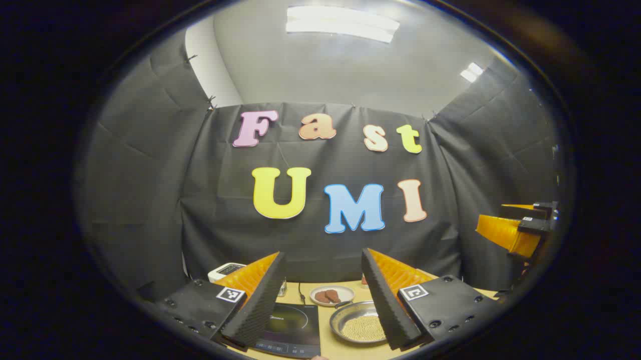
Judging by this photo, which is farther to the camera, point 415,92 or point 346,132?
point 415,92

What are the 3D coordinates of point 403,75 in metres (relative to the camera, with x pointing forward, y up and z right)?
(1.642, 1.871, 1.265)

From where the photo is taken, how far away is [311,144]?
1.034 meters

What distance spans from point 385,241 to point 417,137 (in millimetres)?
987

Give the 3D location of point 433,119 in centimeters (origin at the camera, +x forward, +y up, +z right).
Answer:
(112.2, 68.4, 107.3)

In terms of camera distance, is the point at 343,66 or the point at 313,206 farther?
the point at 343,66

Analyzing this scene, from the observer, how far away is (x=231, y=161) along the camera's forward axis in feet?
3.053

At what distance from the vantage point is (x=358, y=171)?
98.6cm

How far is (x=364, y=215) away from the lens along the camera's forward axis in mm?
900

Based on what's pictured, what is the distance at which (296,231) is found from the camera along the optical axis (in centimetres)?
84.6

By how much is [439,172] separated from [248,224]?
4.322 feet

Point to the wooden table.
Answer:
(330, 345)

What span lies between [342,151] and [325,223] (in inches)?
20.85

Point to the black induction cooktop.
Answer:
(293,325)

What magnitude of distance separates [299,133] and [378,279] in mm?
1098

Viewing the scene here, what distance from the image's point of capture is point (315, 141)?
3.432ft

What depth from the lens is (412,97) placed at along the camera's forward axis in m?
1.999

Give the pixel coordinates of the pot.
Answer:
(358,325)

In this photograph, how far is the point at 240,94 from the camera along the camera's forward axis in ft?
7.200

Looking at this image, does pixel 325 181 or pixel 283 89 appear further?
pixel 283 89
